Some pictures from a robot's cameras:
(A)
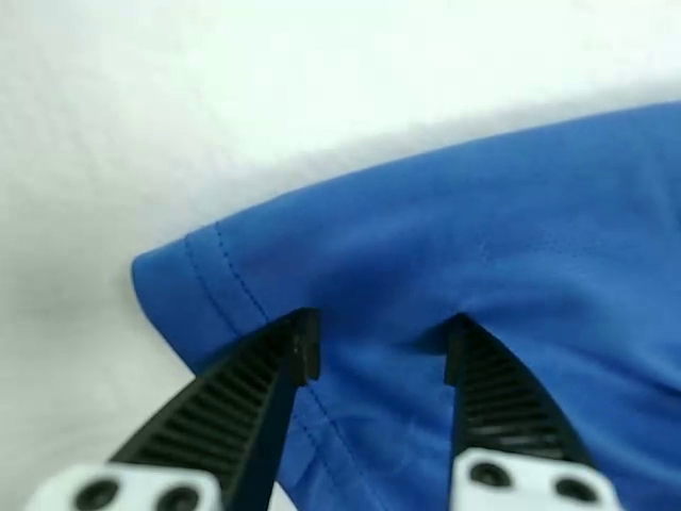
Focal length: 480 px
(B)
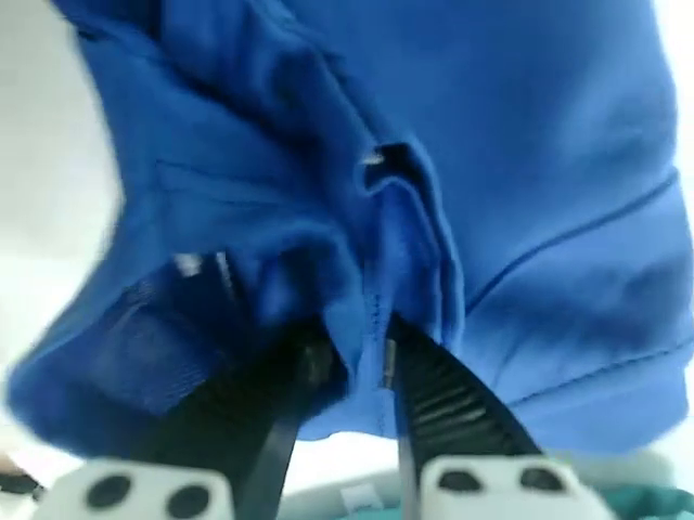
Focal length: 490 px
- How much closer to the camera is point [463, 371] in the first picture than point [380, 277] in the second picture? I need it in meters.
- 0.025 meters.
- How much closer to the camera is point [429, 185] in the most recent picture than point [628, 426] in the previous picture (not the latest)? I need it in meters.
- 0.025 meters.
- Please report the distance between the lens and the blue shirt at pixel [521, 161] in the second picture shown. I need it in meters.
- 0.114 meters.
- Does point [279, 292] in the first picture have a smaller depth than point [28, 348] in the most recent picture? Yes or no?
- Yes.
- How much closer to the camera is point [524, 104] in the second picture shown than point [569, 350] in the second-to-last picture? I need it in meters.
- 0.027 meters.
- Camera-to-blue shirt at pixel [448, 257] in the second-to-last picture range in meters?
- 0.125 meters.
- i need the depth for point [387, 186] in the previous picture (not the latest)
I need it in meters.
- 0.117 meters.
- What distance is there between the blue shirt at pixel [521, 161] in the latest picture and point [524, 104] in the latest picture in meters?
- 0.013 meters.
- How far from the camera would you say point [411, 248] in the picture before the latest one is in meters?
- 0.122 meters.
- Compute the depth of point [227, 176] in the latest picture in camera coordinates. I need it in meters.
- 0.127 meters.
